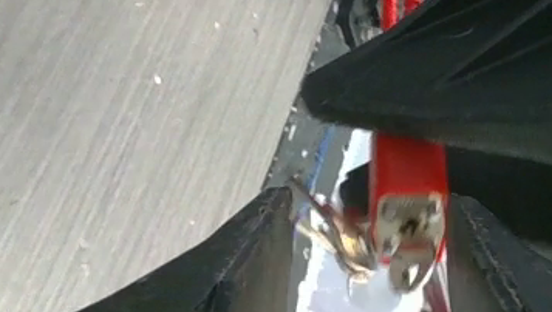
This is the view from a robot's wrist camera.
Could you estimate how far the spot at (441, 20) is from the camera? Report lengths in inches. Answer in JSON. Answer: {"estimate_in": 6.6}
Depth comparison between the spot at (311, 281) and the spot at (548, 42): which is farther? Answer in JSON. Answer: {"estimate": "spot at (311, 281)"}
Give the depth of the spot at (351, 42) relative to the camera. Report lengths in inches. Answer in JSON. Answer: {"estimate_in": 18.6}
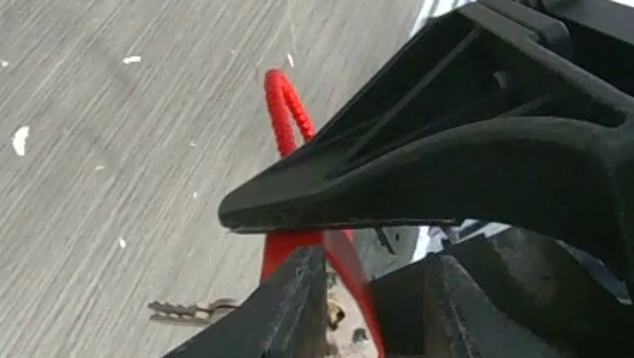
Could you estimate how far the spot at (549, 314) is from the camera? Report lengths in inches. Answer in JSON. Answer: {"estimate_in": 6.4}
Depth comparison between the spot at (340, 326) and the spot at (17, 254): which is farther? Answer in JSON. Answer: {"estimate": "spot at (17, 254)"}
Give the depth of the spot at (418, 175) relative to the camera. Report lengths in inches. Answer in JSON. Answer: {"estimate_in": 5.5}
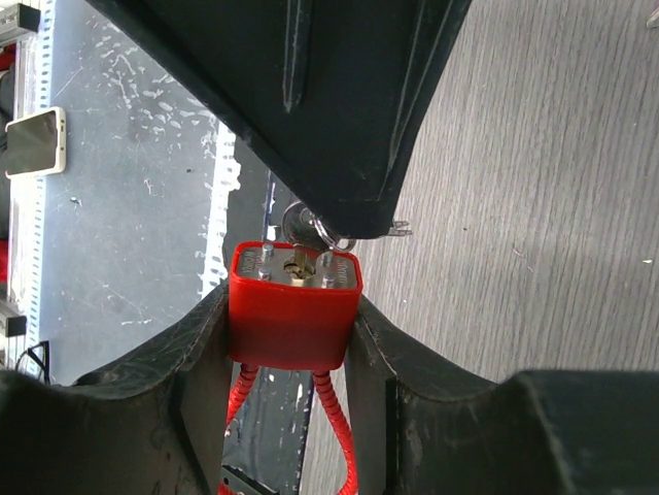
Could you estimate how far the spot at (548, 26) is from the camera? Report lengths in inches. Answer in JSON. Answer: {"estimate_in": 9.3}
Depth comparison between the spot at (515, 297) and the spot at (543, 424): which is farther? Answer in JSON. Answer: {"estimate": "spot at (515, 297)"}
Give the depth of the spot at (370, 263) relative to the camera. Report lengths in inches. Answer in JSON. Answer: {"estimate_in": 11.8}
